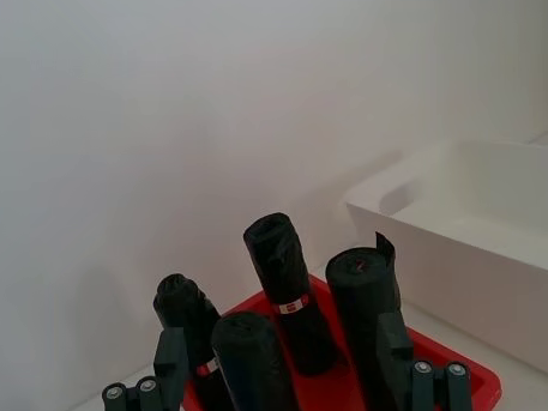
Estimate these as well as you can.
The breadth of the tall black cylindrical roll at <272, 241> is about 3.7cm.
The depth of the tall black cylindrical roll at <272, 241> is 38.8cm.
